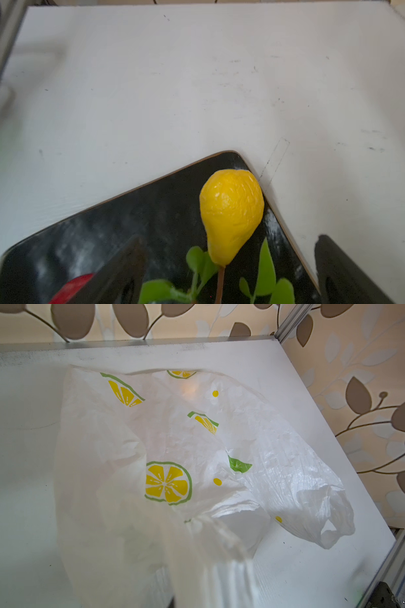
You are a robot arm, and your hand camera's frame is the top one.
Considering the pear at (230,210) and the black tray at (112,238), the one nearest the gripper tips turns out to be the pear.
